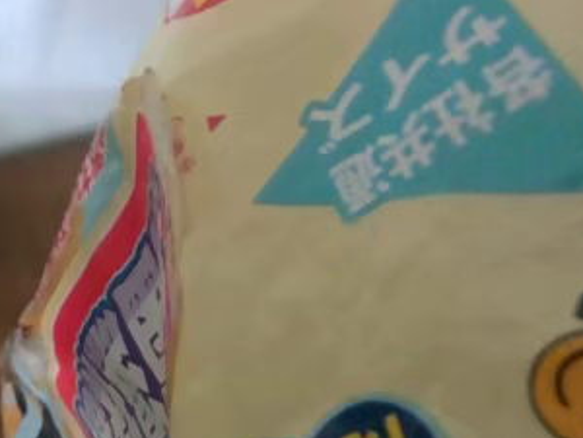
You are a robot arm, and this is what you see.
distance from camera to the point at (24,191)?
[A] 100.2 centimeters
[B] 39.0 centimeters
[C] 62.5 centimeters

B

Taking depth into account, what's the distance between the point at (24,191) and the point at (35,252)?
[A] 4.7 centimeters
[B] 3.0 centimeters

A

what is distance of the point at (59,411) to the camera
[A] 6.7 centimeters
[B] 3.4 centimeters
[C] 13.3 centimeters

C

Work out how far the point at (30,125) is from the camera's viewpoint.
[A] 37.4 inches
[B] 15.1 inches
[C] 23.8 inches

B

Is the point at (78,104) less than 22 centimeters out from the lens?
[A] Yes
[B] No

B

